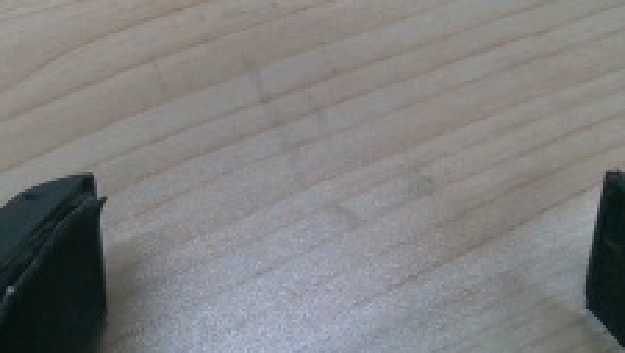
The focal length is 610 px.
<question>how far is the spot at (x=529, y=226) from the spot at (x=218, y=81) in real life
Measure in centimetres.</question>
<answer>6.9</answer>
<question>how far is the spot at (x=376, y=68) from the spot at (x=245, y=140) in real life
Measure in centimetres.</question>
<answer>3.4</answer>
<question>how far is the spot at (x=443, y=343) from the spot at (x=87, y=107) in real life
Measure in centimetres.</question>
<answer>8.4</answer>
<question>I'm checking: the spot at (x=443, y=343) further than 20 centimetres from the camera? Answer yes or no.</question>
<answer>No.</answer>
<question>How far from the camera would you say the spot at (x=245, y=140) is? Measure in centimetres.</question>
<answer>12.2</answer>
